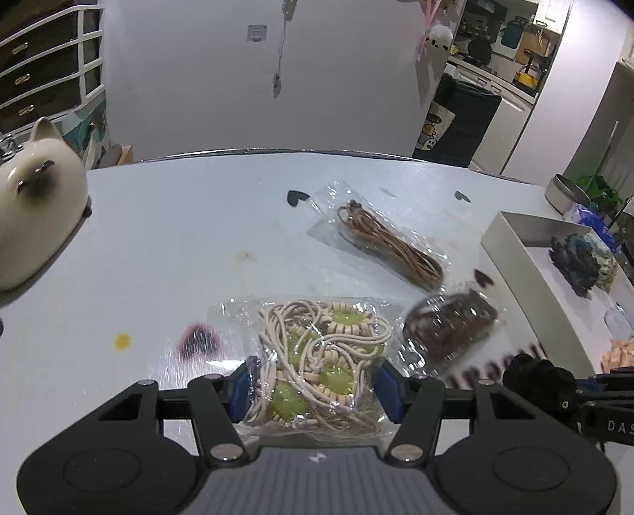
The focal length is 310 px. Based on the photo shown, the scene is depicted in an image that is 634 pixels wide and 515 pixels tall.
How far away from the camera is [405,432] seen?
2.48 inches

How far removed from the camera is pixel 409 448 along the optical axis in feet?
0.18

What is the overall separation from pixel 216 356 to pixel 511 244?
0.32 metres

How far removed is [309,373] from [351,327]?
0.03 meters

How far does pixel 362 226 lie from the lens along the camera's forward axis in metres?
0.29

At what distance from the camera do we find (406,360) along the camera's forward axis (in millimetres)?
212

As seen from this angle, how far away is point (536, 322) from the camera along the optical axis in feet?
0.86

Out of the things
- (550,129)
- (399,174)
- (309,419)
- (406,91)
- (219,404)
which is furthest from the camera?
(550,129)

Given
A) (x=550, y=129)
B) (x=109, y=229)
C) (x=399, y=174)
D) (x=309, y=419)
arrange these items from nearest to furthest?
(x=309, y=419) → (x=109, y=229) → (x=399, y=174) → (x=550, y=129)

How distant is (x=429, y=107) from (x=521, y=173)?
3.528 feet

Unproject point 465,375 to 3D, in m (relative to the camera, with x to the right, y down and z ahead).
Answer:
(0.124, 0.095, 0.218)

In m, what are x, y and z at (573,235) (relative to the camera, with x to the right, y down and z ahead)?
(0.386, -0.048, 0.341)

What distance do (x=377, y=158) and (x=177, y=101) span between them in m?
0.73

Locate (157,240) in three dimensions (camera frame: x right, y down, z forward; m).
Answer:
(-0.151, -0.020, 0.263)

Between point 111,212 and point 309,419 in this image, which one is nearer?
point 309,419

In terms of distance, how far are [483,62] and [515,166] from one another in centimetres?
133.3

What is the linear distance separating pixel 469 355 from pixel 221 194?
29.8 cm

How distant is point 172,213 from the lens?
29.1cm

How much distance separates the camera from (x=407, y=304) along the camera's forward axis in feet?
0.85

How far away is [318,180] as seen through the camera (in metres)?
0.38

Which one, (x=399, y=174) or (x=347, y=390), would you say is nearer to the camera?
(x=347, y=390)

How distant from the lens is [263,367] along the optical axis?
0.13 meters

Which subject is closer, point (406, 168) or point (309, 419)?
point (309, 419)
